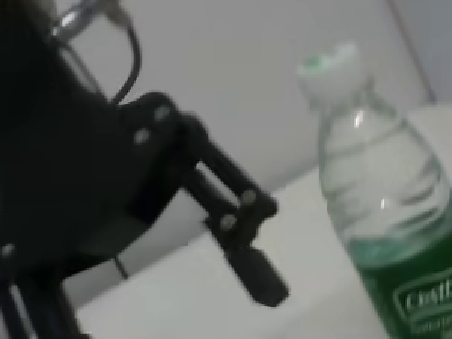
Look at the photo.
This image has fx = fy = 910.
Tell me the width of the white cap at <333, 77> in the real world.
It's about 0.030 m across.
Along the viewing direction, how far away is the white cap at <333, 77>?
0.405 m, roughly.
